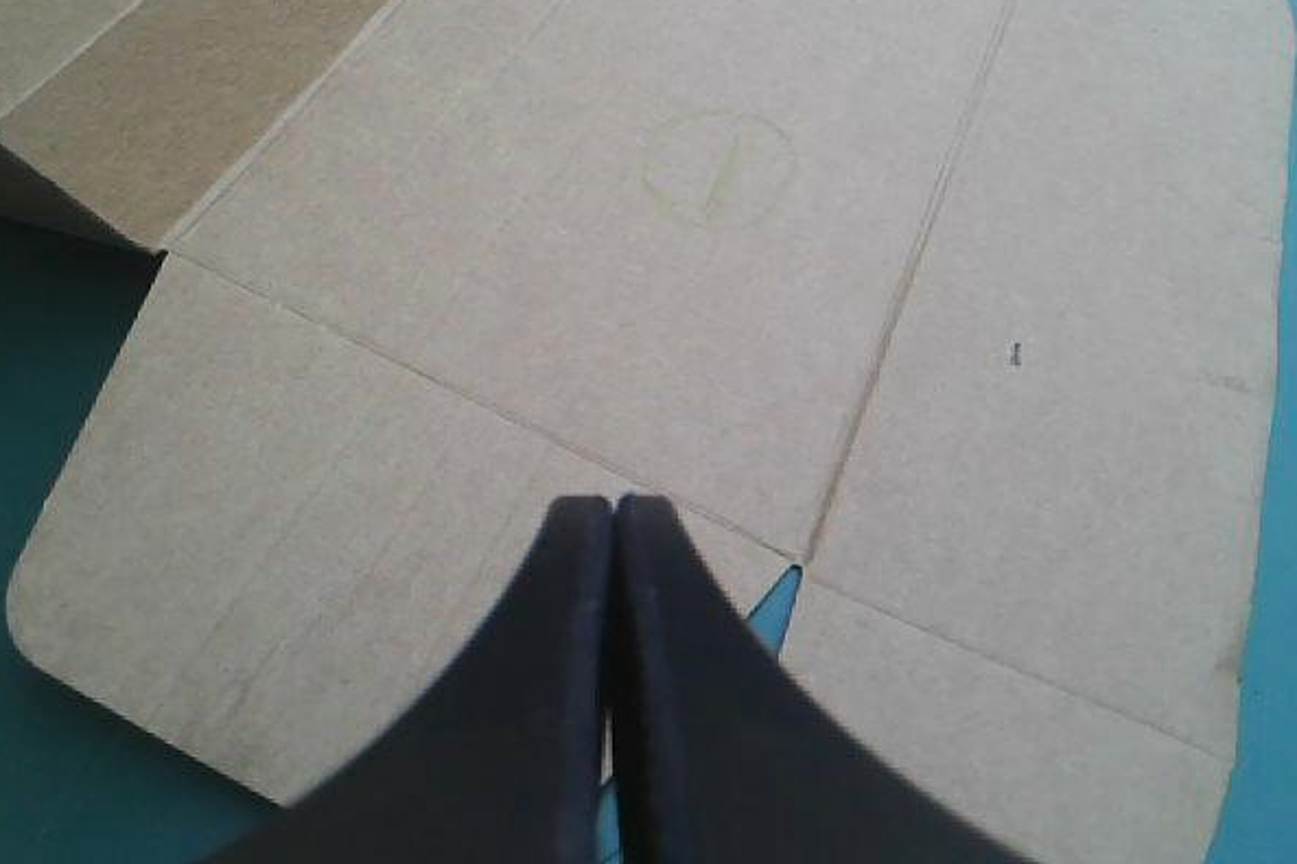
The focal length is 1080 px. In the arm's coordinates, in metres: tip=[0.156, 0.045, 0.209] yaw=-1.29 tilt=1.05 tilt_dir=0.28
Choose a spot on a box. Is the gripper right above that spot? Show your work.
Box: at (622, 230)
Spot straight below the gripper: (596, 848)
Offset right in the image ≈ 0.007 m
Offset up in the image ≈ 0.168 m
Image right, in the arm's axes = (cos(yaw), sin(yaw)) = (cos(-1.29), sin(-1.29)) = (0.277, -0.961)
Image up, in the arm's axes = (-sin(yaw), cos(yaw)) = (0.961, 0.277)
Move = offset right * image right + offset up * image up = 0.007 * (0.277, -0.961) + 0.168 * (0.961, 0.277) = (0.163, 0.040) m
Target = tip + move = (0.156, 0.045) + (0.163, 0.040) = (0.319, 0.085) m
Distance to move = sqrt(0.163^2 + 0.040^2) = 0.168 m
Lined up (within 0.02 m)? 0.168 >= 0.02, so no
